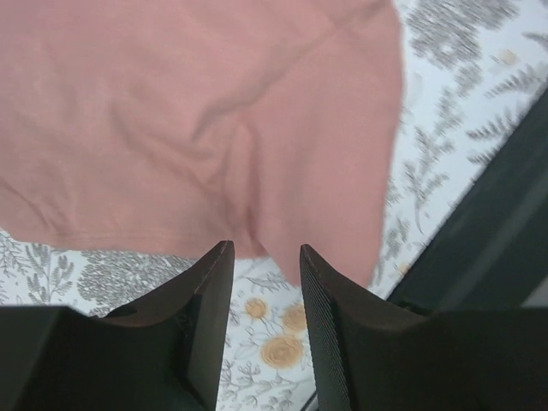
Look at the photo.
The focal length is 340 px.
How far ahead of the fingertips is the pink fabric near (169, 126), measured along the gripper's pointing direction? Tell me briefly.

The gripper's remaining advance to be level with the pink fabric near (169, 126) is 110 mm.

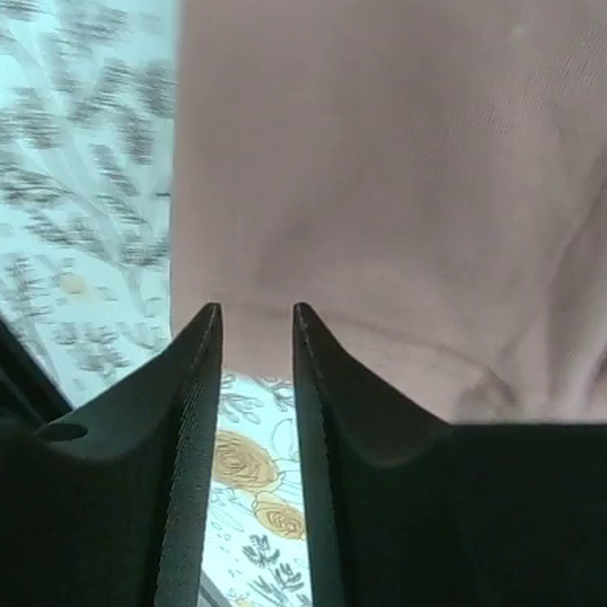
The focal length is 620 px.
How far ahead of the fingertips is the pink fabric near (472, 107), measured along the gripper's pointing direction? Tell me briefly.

The gripper's remaining advance to be level with the pink fabric near (472, 107) is 22 mm.

